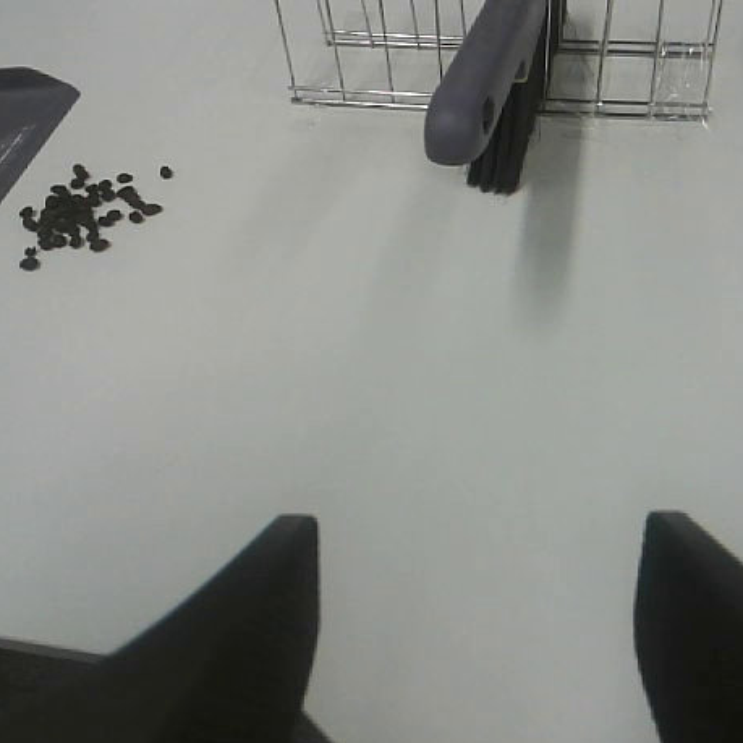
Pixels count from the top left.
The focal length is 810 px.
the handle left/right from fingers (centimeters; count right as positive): +1.6
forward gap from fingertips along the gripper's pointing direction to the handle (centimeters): 31.3
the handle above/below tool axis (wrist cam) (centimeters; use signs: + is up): +7.1
